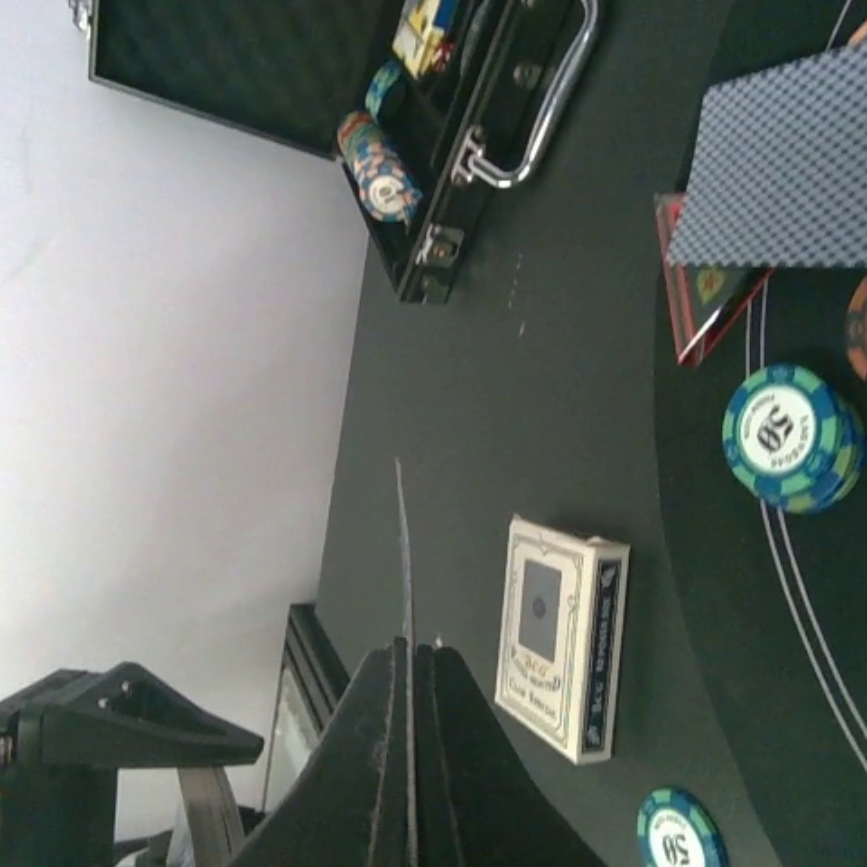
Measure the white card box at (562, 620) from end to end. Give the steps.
True span ≈ 8.9 cm
Opposite edges: (552, 744), (570, 538)
Apparent span = √((570 - 552)² + (744 - 538)²) = 207 px
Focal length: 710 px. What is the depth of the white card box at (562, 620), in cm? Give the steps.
Depth = focal length · true span / apparent span = 710 · 8.9 / 207 = 30.5 cm
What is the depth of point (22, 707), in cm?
26.6
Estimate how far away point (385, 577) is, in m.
0.53
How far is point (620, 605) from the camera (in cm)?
29.0
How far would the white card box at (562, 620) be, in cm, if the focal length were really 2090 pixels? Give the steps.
Depth = focal length · true span / apparent span = 2090 · 8.9 / 207 = 89.9 cm
